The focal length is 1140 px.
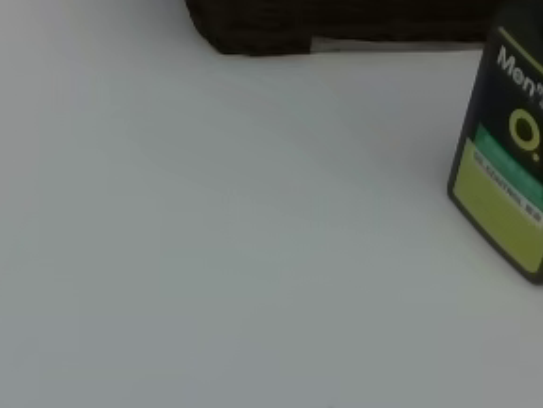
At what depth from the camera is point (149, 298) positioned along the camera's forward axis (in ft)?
1.42

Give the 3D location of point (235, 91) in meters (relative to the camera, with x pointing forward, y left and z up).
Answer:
(0.515, 0.016, 0.050)

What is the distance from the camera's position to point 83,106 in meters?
0.50

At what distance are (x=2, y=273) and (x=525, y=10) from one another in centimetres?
21.2

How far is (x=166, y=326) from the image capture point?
424 millimetres

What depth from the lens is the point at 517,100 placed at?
1.327ft

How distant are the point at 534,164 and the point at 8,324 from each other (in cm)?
19.9

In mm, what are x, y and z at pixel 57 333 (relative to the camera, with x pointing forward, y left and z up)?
(418, 80, -48)

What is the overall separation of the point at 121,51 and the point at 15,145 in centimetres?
7.5

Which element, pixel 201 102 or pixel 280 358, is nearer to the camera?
pixel 280 358

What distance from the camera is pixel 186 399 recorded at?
40.2cm

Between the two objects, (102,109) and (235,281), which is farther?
(102,109)

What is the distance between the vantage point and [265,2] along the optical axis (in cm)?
50.0

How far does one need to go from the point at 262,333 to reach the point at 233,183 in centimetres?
7.8

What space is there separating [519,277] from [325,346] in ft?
0.27

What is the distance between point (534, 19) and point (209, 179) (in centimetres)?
14.7

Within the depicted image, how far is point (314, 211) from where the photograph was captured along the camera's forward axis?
46.8 centimetres

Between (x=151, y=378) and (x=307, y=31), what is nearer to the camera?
(x=151, y=378)

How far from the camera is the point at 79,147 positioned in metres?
0.49

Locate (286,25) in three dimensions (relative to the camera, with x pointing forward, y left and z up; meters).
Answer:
(0.513, -0.006, 0.078)

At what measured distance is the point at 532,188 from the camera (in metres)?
0.42
